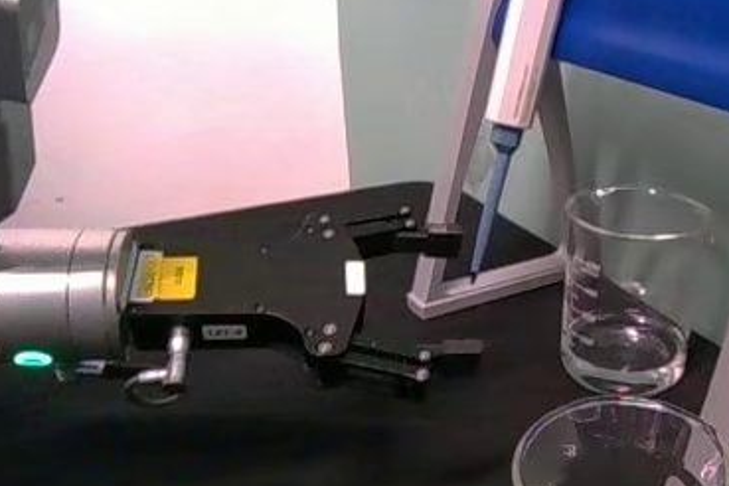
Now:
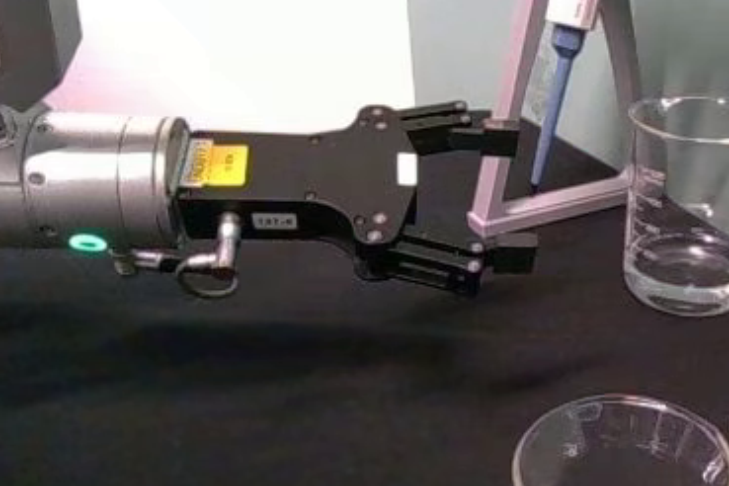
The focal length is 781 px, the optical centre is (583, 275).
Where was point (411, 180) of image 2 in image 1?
[360, 289]
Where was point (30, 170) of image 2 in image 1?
out of view
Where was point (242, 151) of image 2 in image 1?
[191, 262]
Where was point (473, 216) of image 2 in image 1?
[412, 297]
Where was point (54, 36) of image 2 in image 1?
[11, 171]
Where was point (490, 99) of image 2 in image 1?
[430, 175]
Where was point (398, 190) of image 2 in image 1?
[347, 300]
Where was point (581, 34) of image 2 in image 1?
[519, 132]
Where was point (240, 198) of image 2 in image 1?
[190, 312]
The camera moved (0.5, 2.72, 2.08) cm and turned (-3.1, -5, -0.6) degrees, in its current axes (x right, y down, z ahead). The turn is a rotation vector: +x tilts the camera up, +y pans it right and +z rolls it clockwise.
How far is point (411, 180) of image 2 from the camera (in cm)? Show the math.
Match in image 1: (360, 289)
Lens distortion: small
Corrected for the turn = (360, 289) rotated by (3.1, 5, 0.6) degrees = (432, 245)
Shift in y = 245 - 180 = 65 px
Pixels from centre = 245 - 275 = -30 px
Depth = (focal length × move down - pixels from centre × move ahead) / shift = (781 × 2.72 - (-30) × 2.08) / 65 = (2124.32 - (-62.4)) / 65 = 2186.72 / 65 = 33.6 cm
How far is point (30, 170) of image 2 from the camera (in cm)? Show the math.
Match in image 1: out of view, so can't triangulate
Depth by eye ≈ 29.1 cm
